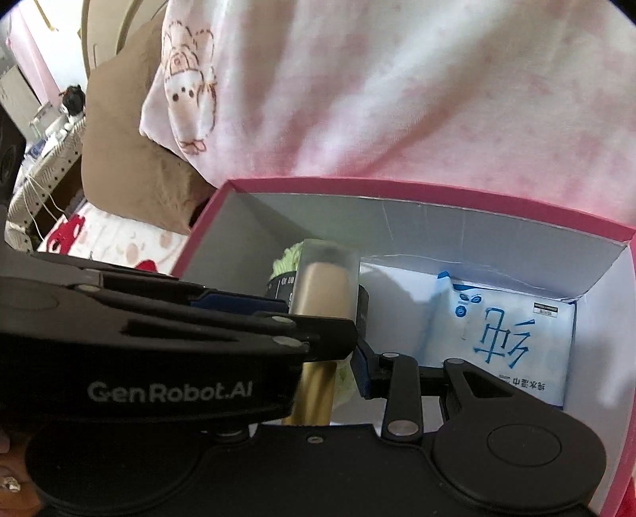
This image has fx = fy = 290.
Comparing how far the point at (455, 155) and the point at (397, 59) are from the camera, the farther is the point at (455, 155).
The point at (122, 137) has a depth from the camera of 0.345 m.
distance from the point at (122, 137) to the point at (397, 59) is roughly 0.409 m
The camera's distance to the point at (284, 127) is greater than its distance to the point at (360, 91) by 0.044 m.
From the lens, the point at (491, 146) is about 0.142 m away.
